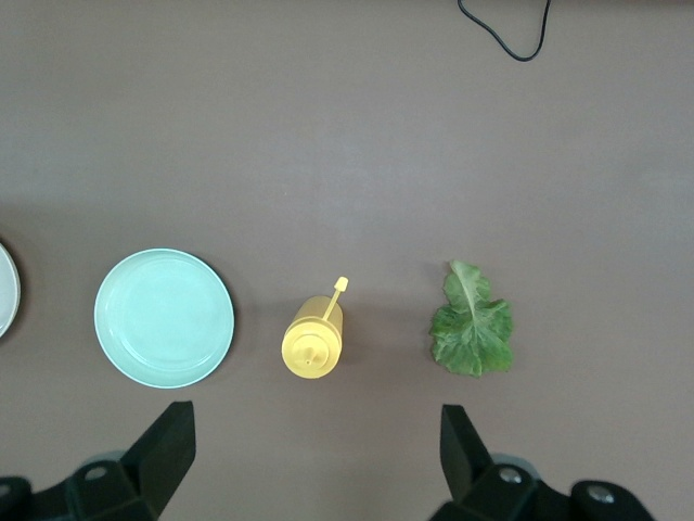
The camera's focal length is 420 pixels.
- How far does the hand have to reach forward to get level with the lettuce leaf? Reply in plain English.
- The approach-axis offset between the TCP and the lettuce leaf is 401 millimetres.
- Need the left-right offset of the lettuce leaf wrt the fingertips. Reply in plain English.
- The side offset from the fingertips to the lettuce leaf works out to 182 millimetres right.
